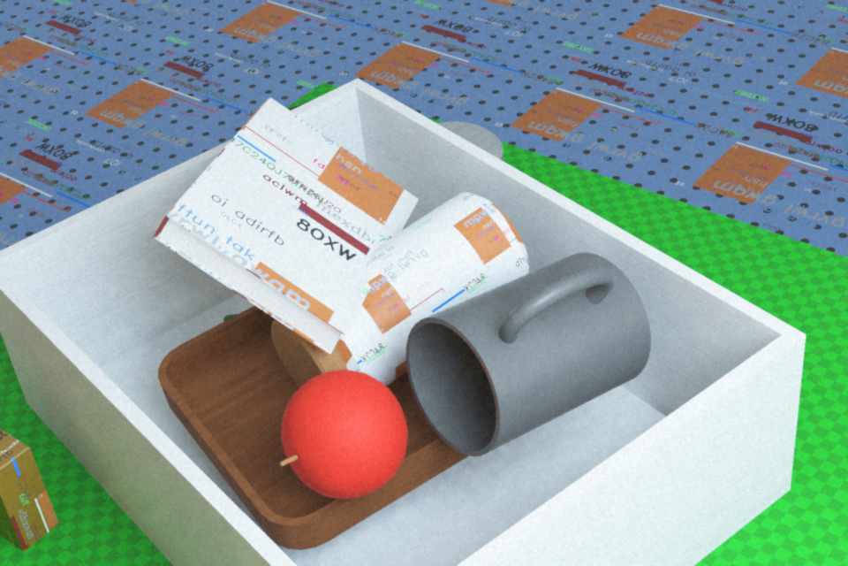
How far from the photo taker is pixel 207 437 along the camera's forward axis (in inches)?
32.24

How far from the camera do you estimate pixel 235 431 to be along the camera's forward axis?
84.5cm

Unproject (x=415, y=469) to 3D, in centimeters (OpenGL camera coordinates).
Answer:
(-0.5, -10.5, -78.6)

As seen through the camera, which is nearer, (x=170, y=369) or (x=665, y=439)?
(x=665, y=439)

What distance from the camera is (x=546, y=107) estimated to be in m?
2.609

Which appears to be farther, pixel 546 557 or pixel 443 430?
pixel 443 430

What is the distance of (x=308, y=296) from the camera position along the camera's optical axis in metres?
0.776

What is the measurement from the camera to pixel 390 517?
0.824m

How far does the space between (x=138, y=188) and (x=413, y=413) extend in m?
0.242

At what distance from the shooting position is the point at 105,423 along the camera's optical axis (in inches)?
30.89

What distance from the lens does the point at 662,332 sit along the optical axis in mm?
830

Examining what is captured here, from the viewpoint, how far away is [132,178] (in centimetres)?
255.1

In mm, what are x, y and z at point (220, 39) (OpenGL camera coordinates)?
(-431, 515, -2943)

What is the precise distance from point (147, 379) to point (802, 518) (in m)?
0.435

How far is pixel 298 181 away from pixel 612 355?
0.746 feet

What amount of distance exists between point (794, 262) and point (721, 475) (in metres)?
0.276

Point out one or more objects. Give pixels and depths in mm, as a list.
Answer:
- mug (526, 352): 725 mm
- jar (414, 287): 818 mm

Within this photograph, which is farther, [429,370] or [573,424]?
[573,424]
